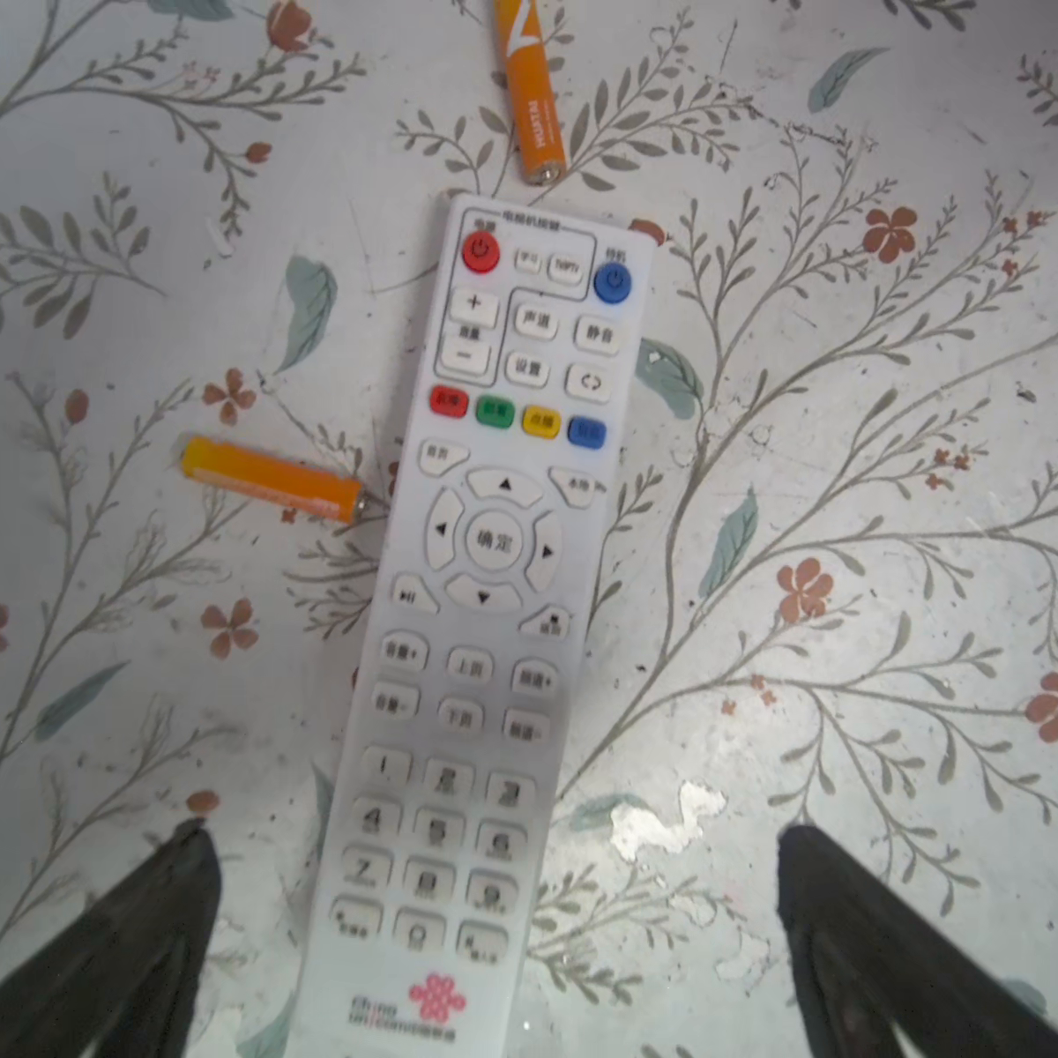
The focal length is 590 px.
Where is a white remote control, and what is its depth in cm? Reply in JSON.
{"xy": [530, 350], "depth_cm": 13.7}
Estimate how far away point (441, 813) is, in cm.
13.5
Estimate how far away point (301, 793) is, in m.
0.153
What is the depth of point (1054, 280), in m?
0.151
